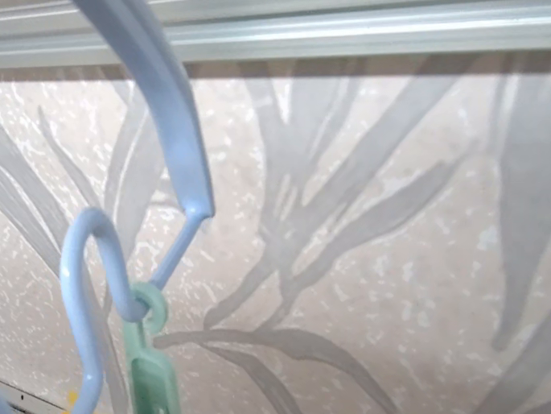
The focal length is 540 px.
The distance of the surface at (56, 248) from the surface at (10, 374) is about 24.3 centimetres.
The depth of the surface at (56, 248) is 46.4 centimetres.
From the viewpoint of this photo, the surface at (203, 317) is 43.8 centimetres away.
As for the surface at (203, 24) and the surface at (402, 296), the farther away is the surface at (402, 296).
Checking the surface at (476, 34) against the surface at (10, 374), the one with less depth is the surface at (476, 34).
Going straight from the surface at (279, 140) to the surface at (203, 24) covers 8.3 centimetres.
